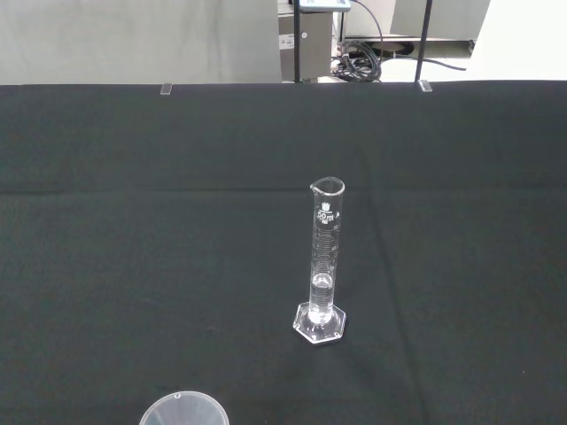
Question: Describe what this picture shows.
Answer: A clear graduated cylinder holding some clear liquid stands on a black cloth, with part of a translucent round container at the bottom edge and some cables in the background.

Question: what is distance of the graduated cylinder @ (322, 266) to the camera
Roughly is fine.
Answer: The graduated cylinder @ (322, 266) is at a depth of 547 mm.

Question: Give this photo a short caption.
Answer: Graduated cylinder on black cloth

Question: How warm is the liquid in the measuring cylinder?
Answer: The photo doesn't show the liquid's temperature, so I can't tell.

